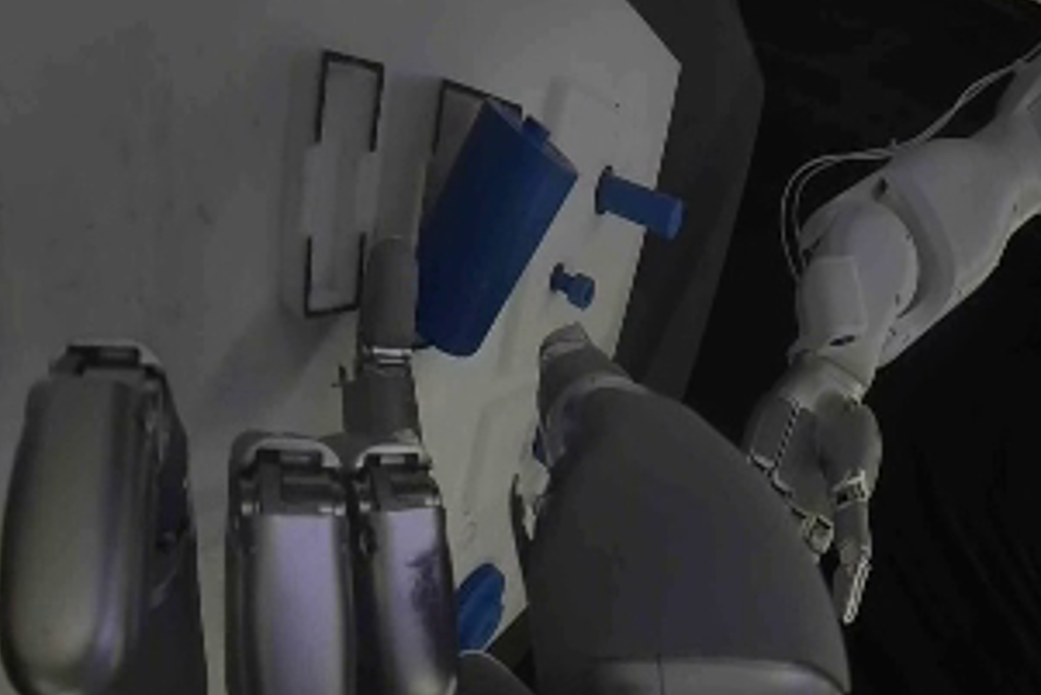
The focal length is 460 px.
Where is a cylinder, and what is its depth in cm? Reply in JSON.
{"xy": [510, 181], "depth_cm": 12.0}
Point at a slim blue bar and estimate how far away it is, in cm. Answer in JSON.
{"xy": [620, 198], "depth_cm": 21.7}
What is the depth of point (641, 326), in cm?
38.8
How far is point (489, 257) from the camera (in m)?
0.131
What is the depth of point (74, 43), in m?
0.065
